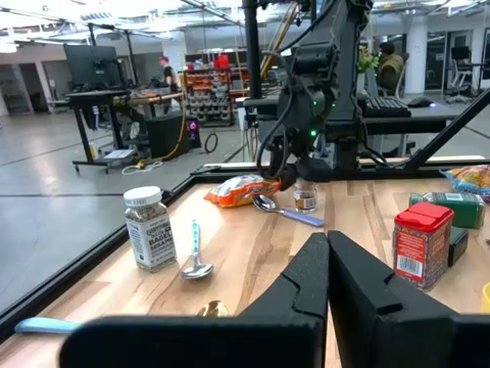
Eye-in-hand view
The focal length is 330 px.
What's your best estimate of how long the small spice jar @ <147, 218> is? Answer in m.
0.115
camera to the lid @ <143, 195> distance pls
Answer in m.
0.422
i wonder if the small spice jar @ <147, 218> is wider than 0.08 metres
Nope
